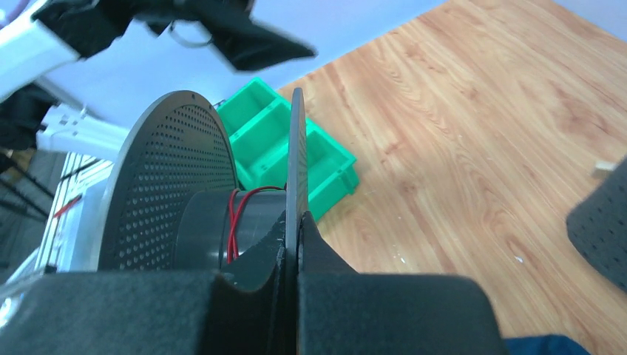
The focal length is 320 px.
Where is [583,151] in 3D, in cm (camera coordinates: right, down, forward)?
(40.4, -3.5, 46.5)

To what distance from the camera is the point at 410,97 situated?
63.9 cm

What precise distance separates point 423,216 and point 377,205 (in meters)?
0.077

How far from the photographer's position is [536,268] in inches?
16.30

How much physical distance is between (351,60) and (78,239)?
2.670ft

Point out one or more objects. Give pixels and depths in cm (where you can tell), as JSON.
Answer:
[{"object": "dark grey spool", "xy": [170, 177], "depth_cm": 15.0}, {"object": "cables", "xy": [235, 222]}]

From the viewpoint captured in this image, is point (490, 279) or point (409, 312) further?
point (490, 279)

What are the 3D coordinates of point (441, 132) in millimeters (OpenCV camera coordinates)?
(237, -77, 572)

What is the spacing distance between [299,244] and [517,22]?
758 millimetres

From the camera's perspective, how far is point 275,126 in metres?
0.681

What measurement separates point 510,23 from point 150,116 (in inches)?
29.69

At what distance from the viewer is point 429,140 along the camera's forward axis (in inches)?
22.60

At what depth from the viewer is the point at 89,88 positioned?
745 millimetres

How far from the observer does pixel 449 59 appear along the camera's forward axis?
653mm

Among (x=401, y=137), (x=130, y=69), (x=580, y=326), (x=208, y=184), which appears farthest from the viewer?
(x=130, y=69)

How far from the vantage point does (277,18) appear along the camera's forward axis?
2.425ft

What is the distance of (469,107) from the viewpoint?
1.896ft

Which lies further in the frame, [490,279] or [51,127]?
[51,127]
